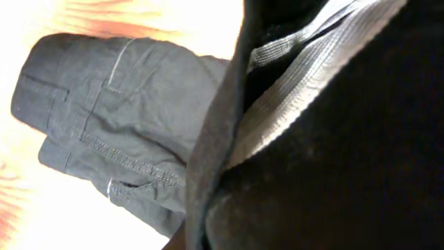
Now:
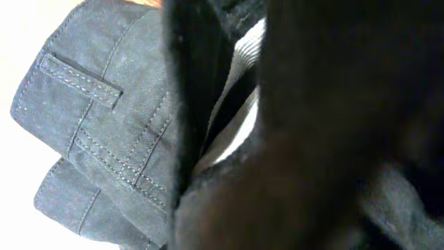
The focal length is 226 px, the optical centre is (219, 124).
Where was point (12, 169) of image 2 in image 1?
[71, 190]
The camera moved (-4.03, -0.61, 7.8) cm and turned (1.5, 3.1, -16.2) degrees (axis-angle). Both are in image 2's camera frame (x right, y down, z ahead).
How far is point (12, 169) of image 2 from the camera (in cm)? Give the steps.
In image 1: (71, 190)
Lens distortion: small
Corrected for the turn = (71, 190) rotated by (-1.5, -3.1, 16.2) degrees = (38, 151)
Shift in x = 38 - 12 = 26 px
Pixels from centre = 38 - 219 = -181 px
Depth = (focal length * move right - pixels from centre * move ahead) / shift = (226 * (-4.03) - (-181) * 7.8) / 26 = (-910.78 - (-1411.8)) / 26 = 501.02 / 26 = 19.3 cm
